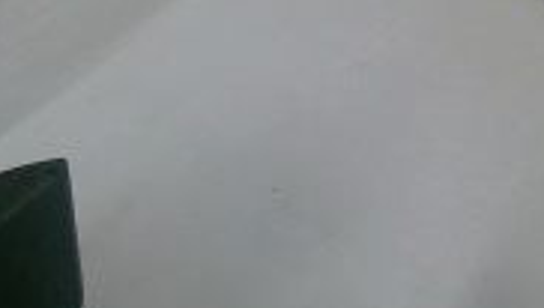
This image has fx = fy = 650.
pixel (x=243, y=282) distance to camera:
15 centimeters
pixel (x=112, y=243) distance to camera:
15 centimeters
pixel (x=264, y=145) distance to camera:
17 centimeters
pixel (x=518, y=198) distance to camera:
16 centimeters
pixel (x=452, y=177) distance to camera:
17 centimeters
